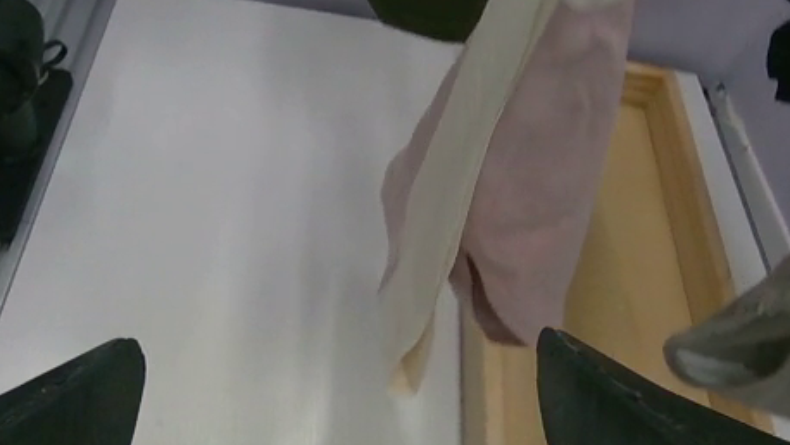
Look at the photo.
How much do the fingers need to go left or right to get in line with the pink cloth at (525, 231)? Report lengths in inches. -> right by 3.1 in
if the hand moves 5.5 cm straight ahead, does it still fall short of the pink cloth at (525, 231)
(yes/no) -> yes
